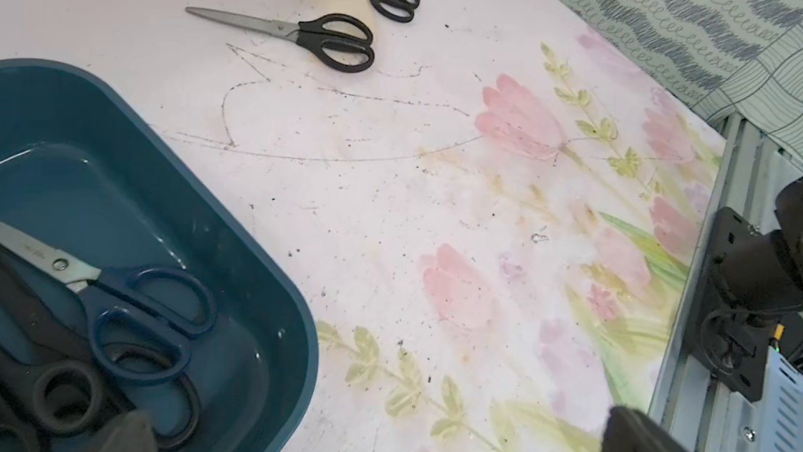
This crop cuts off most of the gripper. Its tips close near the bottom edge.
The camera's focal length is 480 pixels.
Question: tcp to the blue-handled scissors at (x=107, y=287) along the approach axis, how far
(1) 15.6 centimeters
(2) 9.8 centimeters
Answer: (1)

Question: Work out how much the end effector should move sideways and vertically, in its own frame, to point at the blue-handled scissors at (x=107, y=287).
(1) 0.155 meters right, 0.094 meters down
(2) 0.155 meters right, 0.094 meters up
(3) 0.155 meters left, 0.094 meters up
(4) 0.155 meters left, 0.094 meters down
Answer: (4)

